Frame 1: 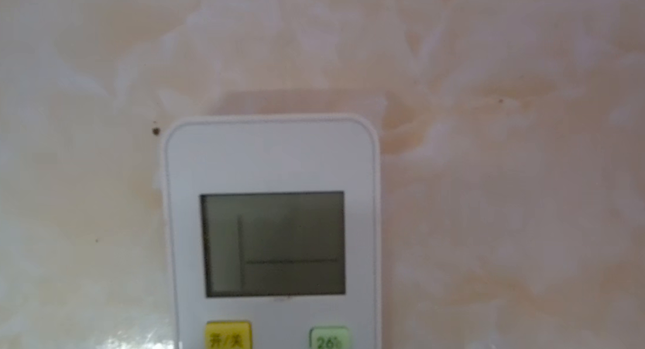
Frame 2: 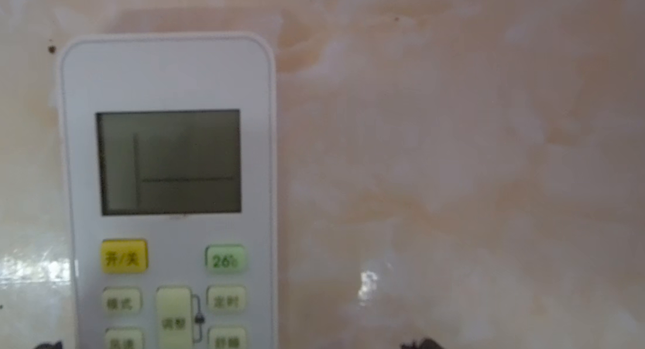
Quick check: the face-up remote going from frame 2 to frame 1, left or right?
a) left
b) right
b
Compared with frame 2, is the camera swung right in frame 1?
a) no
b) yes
a
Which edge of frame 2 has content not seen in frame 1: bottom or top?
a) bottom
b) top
a
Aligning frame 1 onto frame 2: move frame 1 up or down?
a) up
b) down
a
